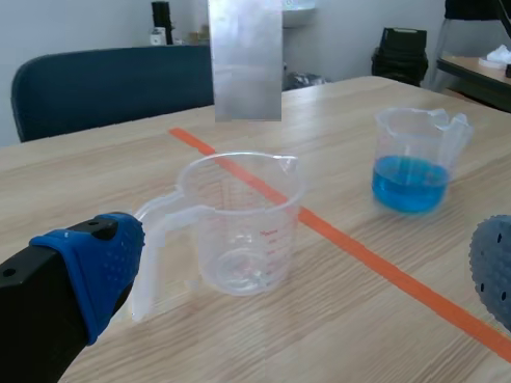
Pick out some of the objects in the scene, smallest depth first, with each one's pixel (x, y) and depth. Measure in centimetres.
clear plastic measuring cup: [243, 207]; 34.5 cm
measuring cup with blue liquid: [419, 151]; 39.1 cm
dark blue chair: [63, 93]; 64.5 cm

